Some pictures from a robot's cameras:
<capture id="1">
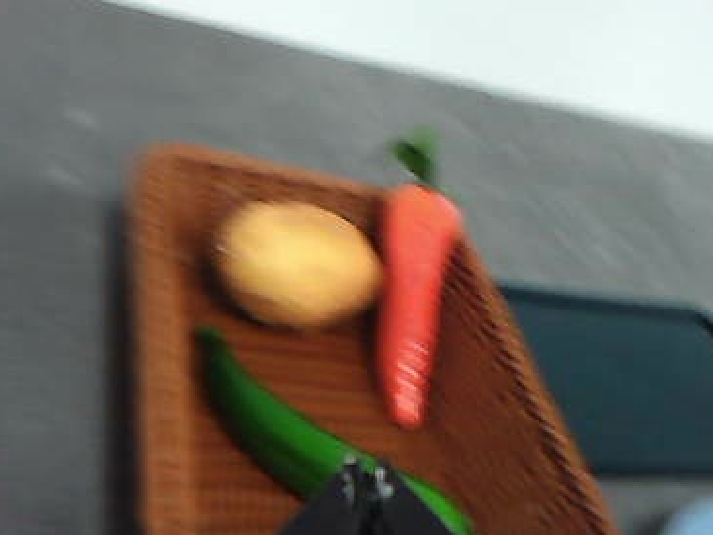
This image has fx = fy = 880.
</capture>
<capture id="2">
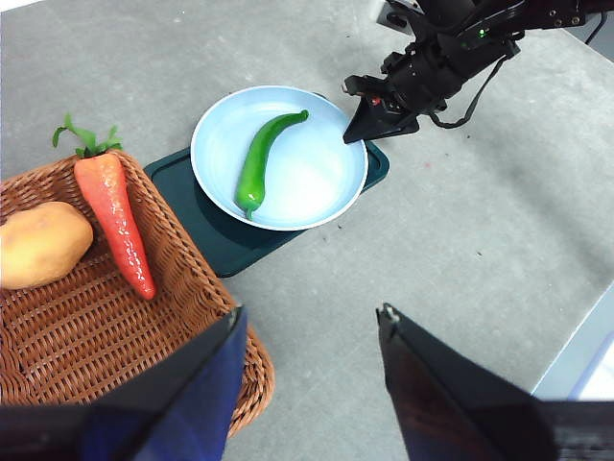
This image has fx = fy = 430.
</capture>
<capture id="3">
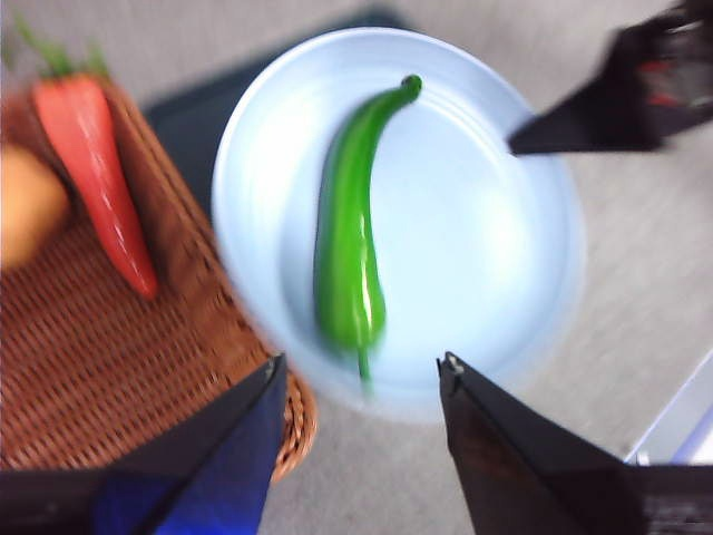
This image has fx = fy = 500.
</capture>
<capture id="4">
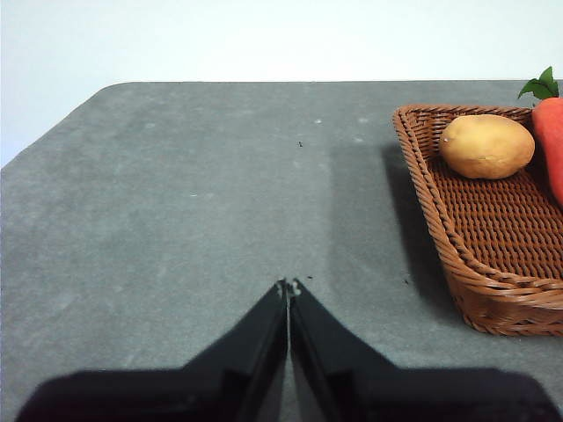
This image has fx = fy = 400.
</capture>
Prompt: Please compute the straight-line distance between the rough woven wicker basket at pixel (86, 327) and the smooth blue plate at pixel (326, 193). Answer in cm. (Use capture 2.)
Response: 28.1 cm

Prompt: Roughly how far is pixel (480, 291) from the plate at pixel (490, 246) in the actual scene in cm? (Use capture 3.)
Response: 2.7 cm

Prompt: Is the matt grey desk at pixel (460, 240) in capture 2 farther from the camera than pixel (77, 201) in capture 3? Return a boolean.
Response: True

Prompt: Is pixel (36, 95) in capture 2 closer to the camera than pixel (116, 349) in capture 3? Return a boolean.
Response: False

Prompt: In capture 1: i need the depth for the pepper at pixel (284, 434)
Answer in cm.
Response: 37.2 cm

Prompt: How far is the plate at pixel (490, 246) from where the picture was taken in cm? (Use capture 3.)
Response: 28.6 cm

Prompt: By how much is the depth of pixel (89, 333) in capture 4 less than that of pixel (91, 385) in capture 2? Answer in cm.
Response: 10.1 cm

